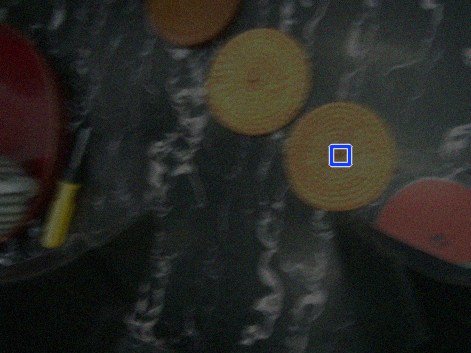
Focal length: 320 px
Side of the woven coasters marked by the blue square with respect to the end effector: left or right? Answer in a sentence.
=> That's right.
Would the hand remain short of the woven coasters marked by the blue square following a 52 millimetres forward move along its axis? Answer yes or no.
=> Yes
